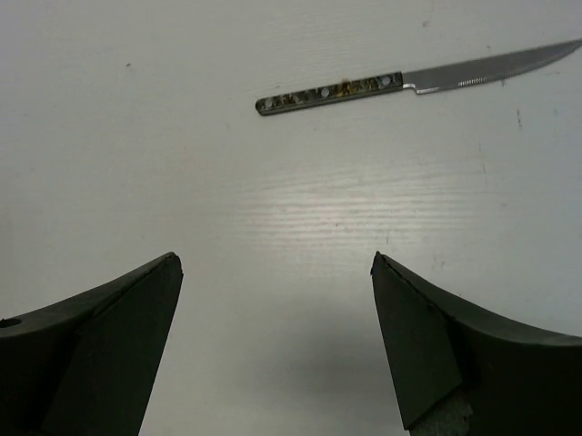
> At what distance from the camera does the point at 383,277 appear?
13.4 cm
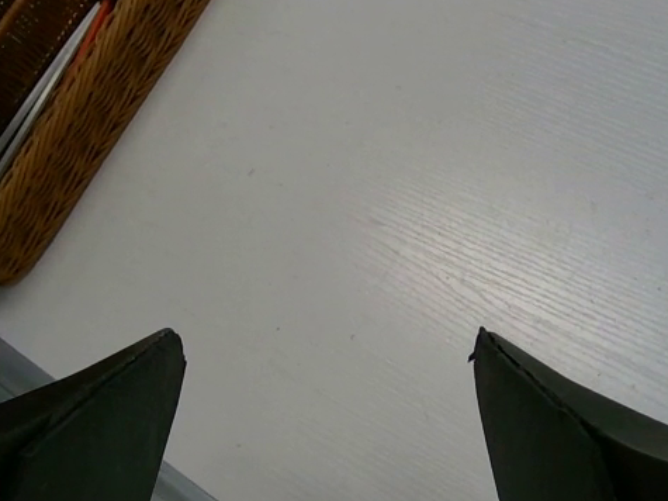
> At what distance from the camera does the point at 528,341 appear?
32.5 cm
